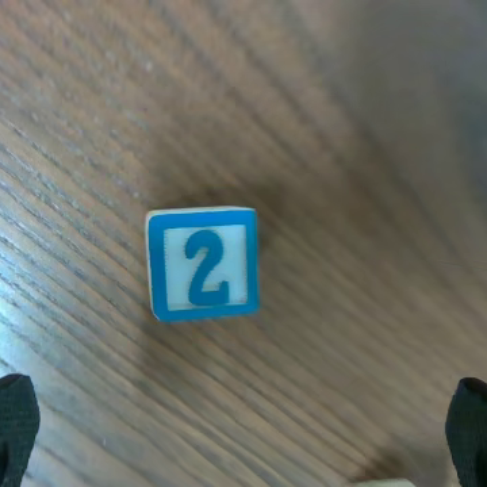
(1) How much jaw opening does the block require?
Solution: Just about 1.2 in.
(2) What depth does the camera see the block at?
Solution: Close to 4.7 in.
